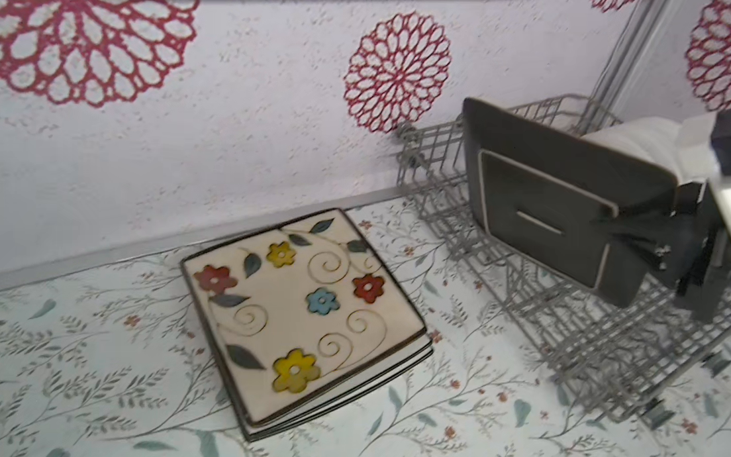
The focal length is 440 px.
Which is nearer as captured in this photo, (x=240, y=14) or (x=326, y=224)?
(x=240, y=14)

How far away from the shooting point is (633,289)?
0.41 metres

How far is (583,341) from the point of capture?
0.56 metres

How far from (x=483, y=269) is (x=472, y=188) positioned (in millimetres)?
193

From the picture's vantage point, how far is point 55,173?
1.702ft

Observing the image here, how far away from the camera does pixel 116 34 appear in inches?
18.05

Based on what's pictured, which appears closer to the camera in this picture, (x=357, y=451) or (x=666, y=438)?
(x=357, y=451)

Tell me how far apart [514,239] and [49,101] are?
492 millimetres

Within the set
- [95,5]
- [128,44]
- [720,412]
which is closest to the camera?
[95,5]

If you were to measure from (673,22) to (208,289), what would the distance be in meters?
0.82

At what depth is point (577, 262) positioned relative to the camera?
0.43 meters

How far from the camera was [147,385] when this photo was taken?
0.47 meters

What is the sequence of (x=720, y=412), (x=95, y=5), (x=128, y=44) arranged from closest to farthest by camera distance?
1. (x=95, y=5)
2. (x=128, y=44)
3. (x=720, y=412)

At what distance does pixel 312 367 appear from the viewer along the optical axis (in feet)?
1.51

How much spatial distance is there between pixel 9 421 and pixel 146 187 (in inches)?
10.41

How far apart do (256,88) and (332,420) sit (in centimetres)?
37.1

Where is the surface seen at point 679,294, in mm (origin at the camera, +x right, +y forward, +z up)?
(248, 331, -49)

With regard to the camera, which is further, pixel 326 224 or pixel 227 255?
pixel 326 224

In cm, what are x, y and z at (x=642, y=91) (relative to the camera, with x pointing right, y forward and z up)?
(51.5, 78.9, 23.8)

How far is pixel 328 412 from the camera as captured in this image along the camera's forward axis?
0.46 meters

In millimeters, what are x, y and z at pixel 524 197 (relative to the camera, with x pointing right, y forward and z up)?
(153, 419, 28)

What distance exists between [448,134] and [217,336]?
0.46 m

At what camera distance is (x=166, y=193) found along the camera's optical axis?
59.5 centimetres
